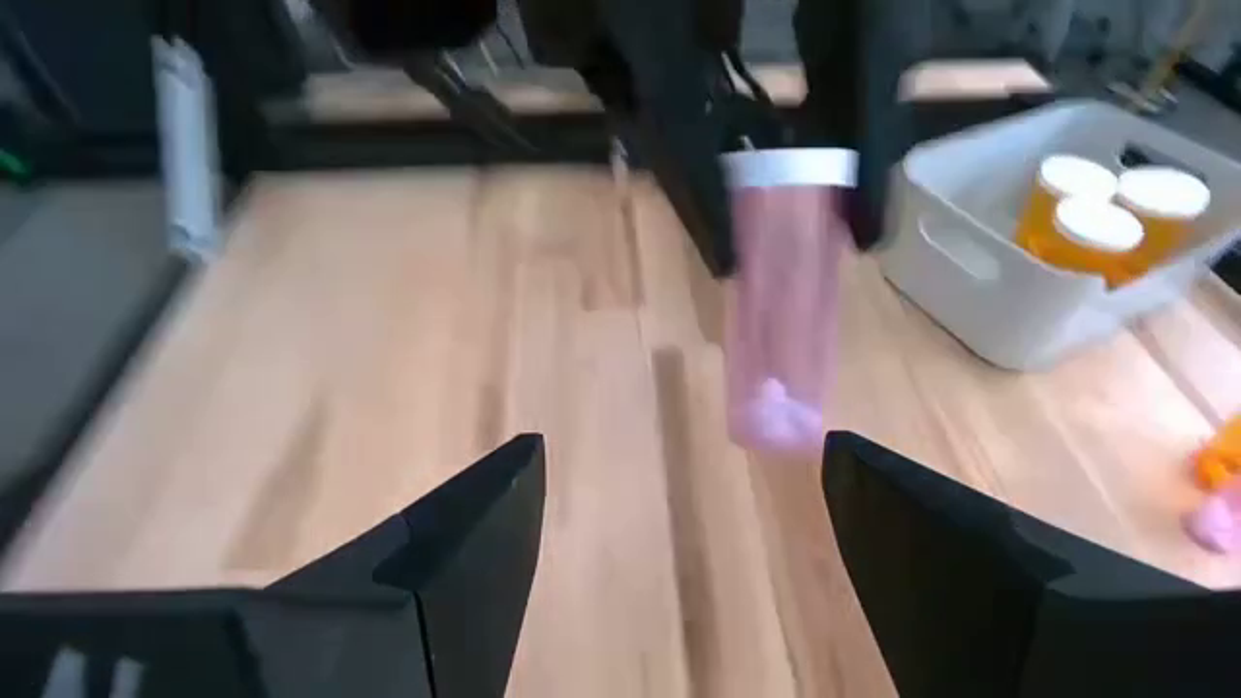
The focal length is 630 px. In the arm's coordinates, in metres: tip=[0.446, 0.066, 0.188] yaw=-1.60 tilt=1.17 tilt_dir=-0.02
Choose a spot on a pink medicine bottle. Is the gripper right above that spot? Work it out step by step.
Pink medicine bottle: pixel (788, 309)
Spot straight below the gripper: below the picture
Error right in the picture ≈ 0.023 m
Error up in the picture ≈ 0.039 m
Picture right, in the arm's axes = (cos(yaw), sin(yaw)) = (cos(-1.60), sin(-1.60)) = (-0.029, -1.000)
Picture up, in the arm's axes = (-sin(yaw), cos(yaw)) = (1.000, -0.029)
Move = error right · picture right + error up · picture up = 0.023 · (-0.029, -1.000) + 0.039 · (1.000, -0.029) = (0.038, -0.024) m
Goal = tip + move = (0.446, 0.066) + (0.038, -0.024) = (0.484, 0.042) m
Distance to move = √(0.038² + (-0.024)²) = 0.045 m
Lined up (within 0.02 m)? 0.045 ≥ 0.02, so no
